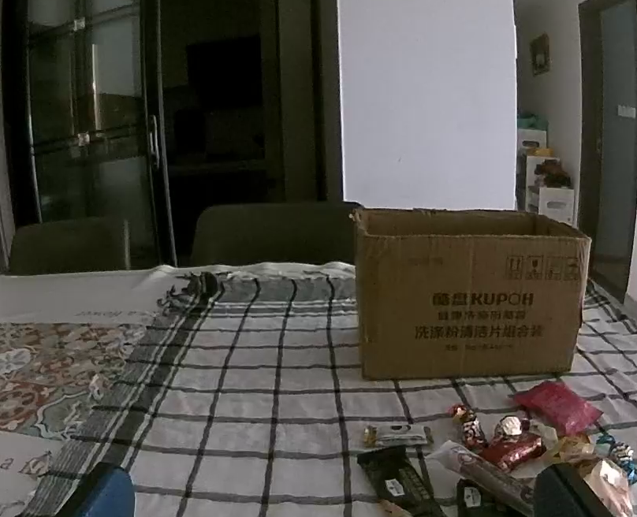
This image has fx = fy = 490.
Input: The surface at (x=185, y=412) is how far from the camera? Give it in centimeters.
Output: 42.7 cm
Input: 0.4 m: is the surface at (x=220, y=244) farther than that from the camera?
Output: Yes
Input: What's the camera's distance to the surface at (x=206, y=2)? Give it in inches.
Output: 65.9 in
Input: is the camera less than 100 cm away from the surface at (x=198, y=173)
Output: No
